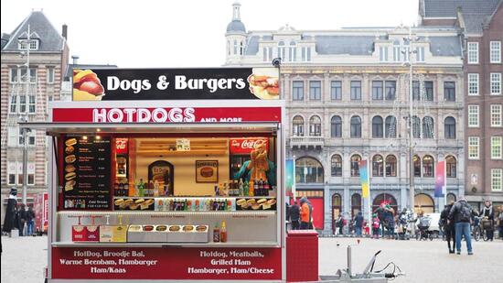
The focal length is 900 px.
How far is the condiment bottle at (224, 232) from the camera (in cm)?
1189.8
